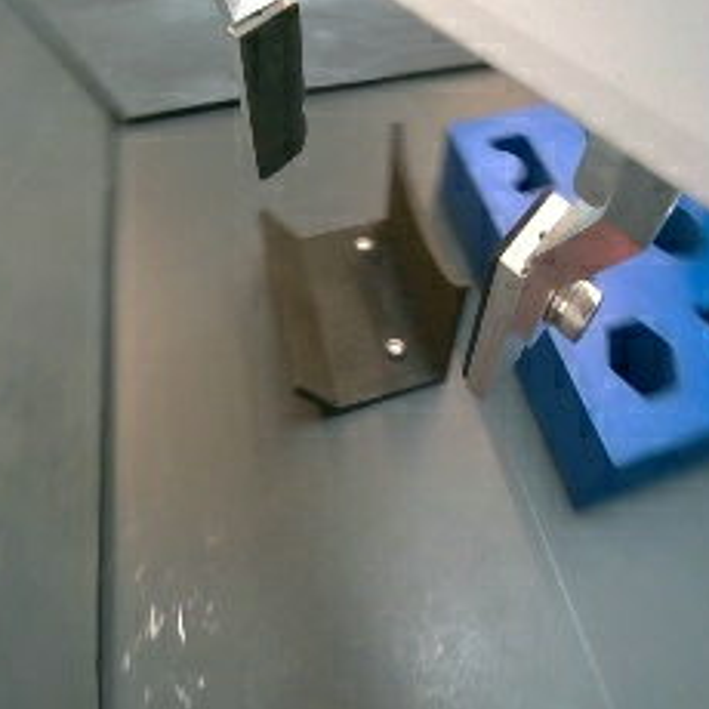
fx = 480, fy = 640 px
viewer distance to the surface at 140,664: 250 mm
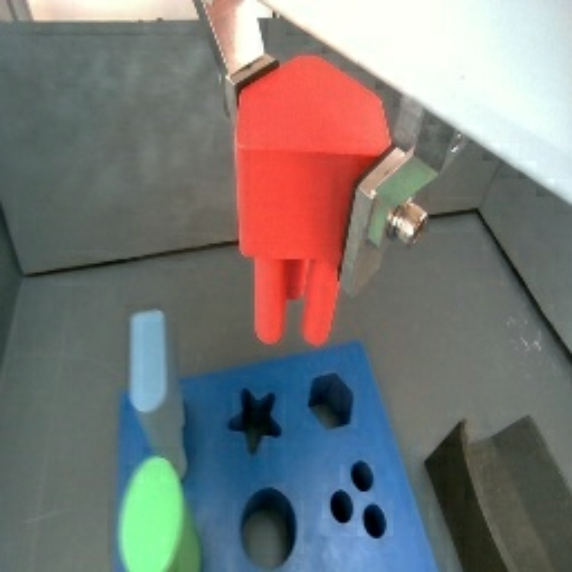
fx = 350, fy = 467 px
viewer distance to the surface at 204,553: 252 mm
